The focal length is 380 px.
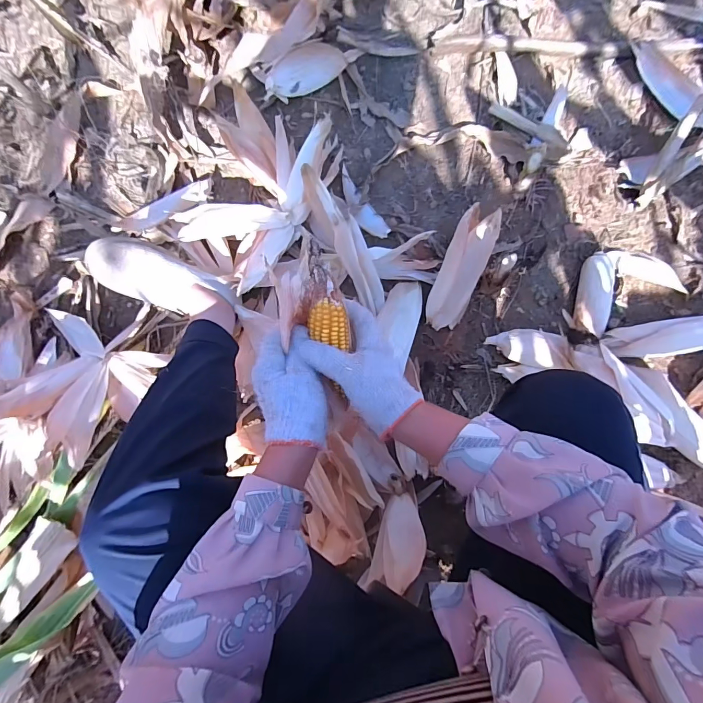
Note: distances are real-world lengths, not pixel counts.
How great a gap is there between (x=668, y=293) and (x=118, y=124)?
3.894ft

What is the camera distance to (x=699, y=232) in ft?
2.324

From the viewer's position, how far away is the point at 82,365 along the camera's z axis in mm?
667

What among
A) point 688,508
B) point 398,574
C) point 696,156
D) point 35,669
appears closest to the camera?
point 688,508

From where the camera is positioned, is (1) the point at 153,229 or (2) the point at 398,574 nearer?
(2) the point at 398,574

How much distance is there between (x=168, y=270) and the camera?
1.939 ft

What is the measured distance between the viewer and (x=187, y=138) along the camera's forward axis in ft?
2.534

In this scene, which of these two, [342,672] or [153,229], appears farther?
[153,229]

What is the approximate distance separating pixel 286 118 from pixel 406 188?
1.034ft

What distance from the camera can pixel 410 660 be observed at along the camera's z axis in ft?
1.109

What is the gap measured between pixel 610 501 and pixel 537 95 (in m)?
0.804

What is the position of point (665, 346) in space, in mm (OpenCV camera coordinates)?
(531, -8, 644)

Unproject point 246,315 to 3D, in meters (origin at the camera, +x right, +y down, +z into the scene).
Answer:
(-0.186, -0.064, 0.671)

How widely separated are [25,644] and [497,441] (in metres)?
0.795

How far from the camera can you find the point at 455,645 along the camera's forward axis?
1.069 ft

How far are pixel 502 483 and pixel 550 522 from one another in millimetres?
46

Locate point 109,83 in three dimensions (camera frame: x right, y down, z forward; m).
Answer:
(-0.546, -0.605, 0.859)

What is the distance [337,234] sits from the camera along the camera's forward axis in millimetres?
691

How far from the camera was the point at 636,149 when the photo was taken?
2.419 ft

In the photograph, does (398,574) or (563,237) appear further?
(563,237)

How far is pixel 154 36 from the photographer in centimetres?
70.5

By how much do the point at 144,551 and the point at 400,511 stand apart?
16.34 inches

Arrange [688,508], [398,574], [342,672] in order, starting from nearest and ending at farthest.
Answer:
[688,508] < [342,672] < [398,574]
